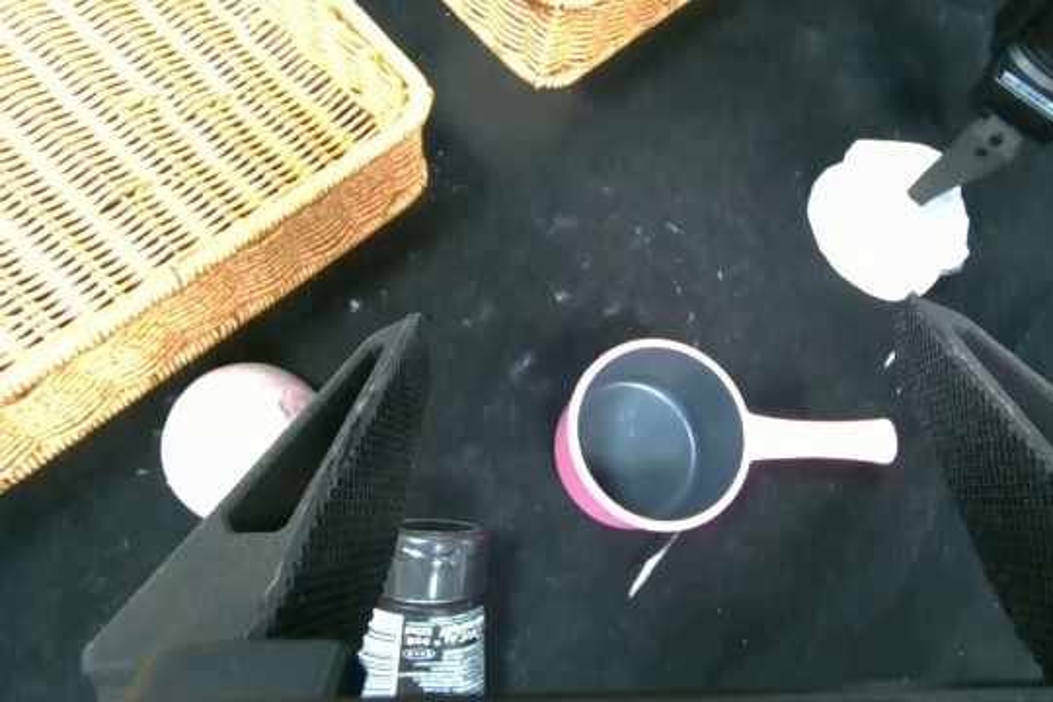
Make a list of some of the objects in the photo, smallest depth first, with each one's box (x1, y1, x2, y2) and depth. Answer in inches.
black bottle: [359, 519, 488, 696]; 9.6 in
pale pink ball: [160, 363, 316, 517]; 9.7 in
wicker basket: [0, 0, 431, 491]; 12.3 in
pink saucepan: [556, 339, 897, 532]; 13.3 in
white cloth: [807, 140, 969, 302]; 16.1 in

